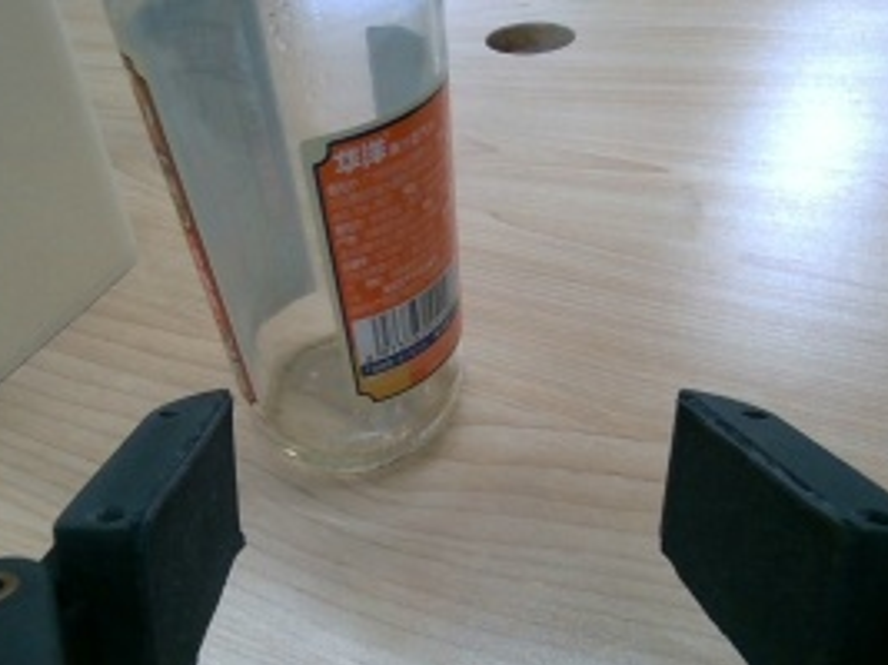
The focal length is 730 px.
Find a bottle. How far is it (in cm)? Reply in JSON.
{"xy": [287, 88], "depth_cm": 12.1}
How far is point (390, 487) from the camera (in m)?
0.191
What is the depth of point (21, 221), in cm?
23.0
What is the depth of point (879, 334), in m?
0.211
